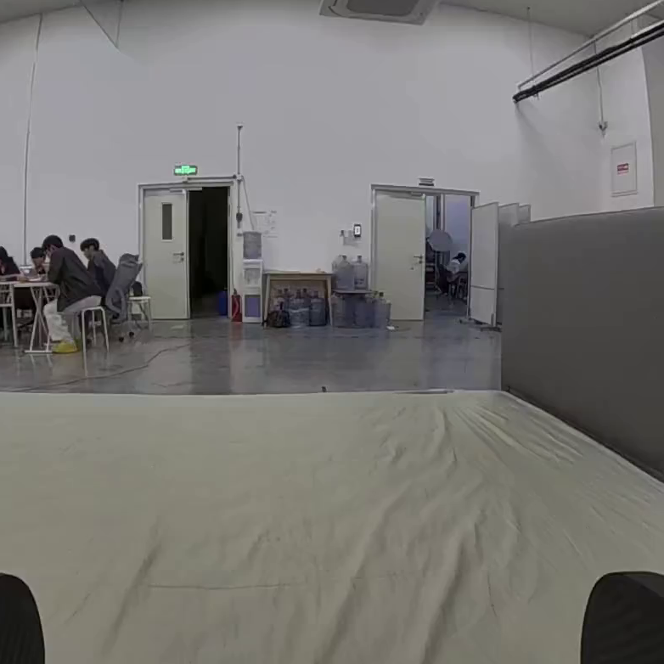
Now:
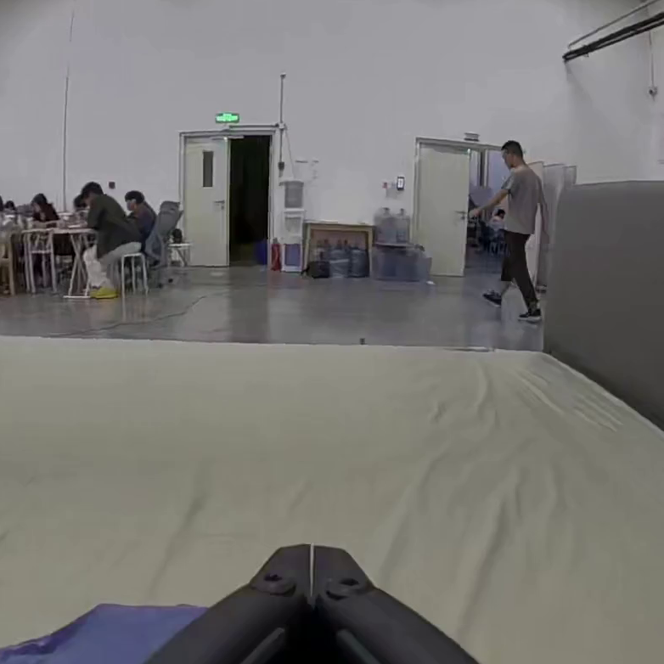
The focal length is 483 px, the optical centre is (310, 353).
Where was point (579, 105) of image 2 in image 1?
[531, 146]
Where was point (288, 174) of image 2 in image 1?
[246, 225]
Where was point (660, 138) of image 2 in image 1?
[611, 172]
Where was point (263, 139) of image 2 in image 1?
[221, 191]
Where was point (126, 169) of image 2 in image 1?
[87, 221]
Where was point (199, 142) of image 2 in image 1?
[158, 194]
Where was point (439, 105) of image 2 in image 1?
[393, 152]
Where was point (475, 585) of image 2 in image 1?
[437, 625]
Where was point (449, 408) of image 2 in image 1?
[407, 451]
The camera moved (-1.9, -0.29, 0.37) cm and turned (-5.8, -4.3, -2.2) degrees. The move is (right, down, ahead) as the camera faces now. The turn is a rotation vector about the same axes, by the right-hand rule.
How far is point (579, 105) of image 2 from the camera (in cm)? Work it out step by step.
Same point in image 1: (531, 146)
Lens distortion: too large to triangulate
Depth by eye ≈ 650.3 cm
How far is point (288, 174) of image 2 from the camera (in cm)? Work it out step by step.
Same point in image 1: (246, 225)
Lens distortion: too large to triangulate
Depth by eye ≈ 693.1 cm
